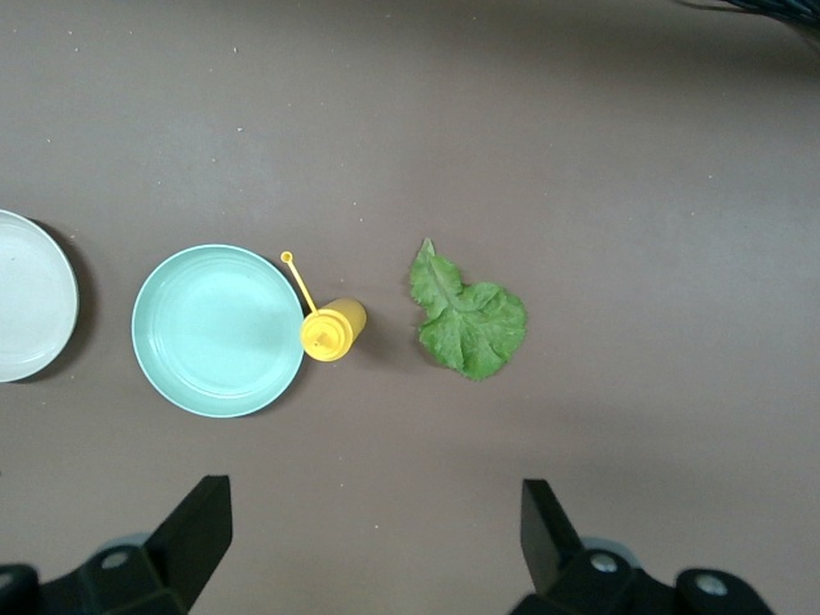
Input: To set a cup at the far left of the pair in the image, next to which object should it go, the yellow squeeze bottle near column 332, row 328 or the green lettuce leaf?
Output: The yellow squeeze bottle.
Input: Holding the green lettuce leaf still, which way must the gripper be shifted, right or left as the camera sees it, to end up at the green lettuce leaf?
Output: Right.
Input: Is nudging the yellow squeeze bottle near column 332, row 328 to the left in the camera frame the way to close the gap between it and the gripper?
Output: No.
